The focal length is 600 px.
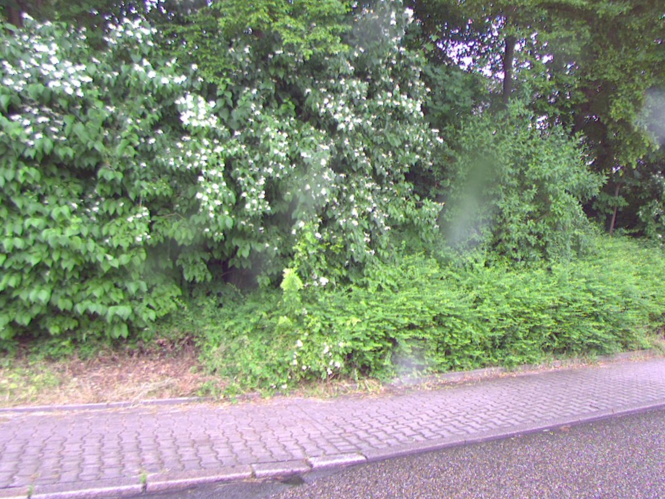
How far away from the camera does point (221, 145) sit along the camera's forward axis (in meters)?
6.57

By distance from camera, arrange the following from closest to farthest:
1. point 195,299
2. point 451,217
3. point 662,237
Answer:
point 195,299 < point 451,217 < point 662,237

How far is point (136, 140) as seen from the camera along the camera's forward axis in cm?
617

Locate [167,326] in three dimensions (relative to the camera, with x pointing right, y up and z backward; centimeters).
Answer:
(-193, -88, -713)

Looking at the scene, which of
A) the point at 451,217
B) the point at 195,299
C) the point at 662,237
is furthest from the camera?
the point at 662,237

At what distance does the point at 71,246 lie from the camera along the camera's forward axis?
605 cm

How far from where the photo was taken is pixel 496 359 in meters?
8.00

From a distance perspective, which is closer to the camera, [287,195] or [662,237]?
[287,195]

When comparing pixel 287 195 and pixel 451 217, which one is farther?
pixel 451 217

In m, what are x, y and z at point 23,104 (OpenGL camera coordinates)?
(-2.99, 1.35, -6.04)

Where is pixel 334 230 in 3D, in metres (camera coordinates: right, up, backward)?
(0.03, 0.22, -7.31)

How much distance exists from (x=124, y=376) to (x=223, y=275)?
241 centimetres

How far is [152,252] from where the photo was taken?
24.3 feet

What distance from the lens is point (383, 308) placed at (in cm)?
722

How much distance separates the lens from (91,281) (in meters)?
6.52

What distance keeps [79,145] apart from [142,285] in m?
1.48

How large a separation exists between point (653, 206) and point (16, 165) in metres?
12.1

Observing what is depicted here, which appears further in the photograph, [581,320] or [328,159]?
[581,320]

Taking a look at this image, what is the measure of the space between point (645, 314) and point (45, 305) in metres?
8.59

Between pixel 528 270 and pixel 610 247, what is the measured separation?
260 cm

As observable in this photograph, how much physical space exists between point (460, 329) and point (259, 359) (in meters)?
2.60

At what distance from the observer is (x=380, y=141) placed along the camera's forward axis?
8291 mm

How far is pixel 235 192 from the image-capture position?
22.7 feet
